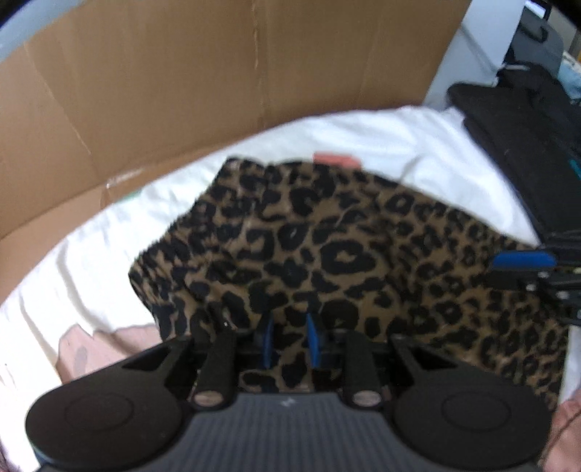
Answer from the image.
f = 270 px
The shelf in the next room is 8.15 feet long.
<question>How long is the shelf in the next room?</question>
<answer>The shelf in the next room is 8.15 feet long.</answer>
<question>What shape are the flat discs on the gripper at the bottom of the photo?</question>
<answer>Round.</answer>
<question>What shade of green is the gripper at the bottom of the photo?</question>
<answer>It's black, not green.</answer>
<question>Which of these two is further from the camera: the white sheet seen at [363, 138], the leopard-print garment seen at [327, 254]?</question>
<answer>The white sheet</answer>
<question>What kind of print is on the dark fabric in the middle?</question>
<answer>Leopard print.</answer>
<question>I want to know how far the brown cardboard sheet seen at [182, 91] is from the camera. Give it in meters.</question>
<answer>0.208 m</answer>
